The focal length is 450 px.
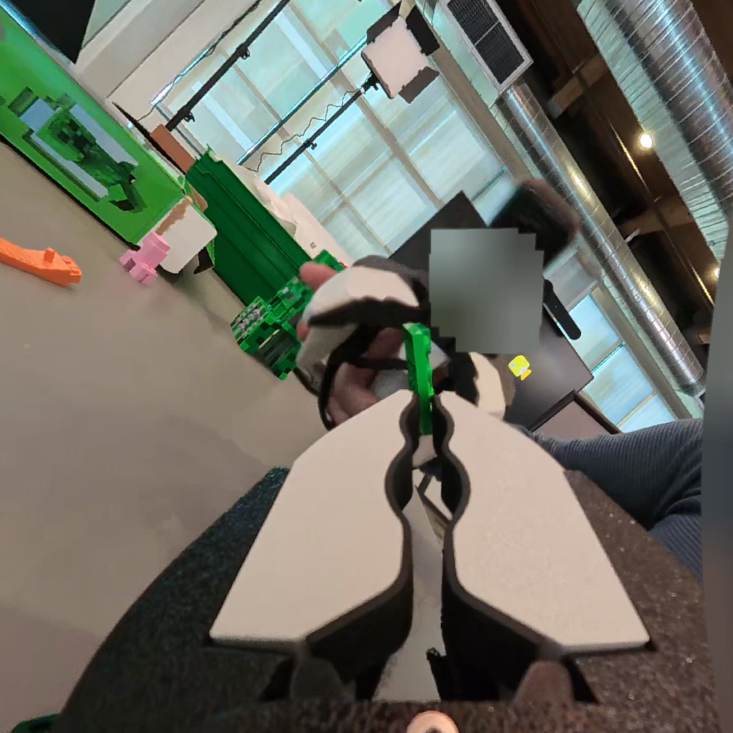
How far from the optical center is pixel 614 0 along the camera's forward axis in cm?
229.8

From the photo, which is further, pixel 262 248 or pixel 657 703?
pixel 262 248

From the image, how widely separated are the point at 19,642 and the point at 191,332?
1.101ft

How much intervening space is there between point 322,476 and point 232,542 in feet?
0.071

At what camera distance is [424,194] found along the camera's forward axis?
442.8 cm

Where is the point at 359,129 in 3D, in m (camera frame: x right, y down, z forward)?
(-0.021, -2.043, 4.356)

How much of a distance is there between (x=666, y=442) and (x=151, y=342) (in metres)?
0.410

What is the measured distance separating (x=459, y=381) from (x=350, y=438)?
0.424 feet

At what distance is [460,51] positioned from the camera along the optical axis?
356.9 centimetres

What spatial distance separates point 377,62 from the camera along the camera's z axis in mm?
2139

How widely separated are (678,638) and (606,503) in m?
0.028

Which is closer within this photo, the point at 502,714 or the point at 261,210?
the point at 502,714

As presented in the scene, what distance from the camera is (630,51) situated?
238.3 cm

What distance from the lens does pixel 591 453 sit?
39.8 cm

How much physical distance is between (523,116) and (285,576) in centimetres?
418.8

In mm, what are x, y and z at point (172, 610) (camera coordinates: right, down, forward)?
(-29, 37, 67)

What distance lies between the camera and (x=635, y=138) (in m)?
3.469

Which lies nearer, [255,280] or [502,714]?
[502,714]

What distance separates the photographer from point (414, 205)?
4.439 m

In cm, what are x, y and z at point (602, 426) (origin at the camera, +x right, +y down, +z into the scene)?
(68.7, 17.6, 122.1)

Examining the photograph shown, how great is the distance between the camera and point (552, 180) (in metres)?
3.799
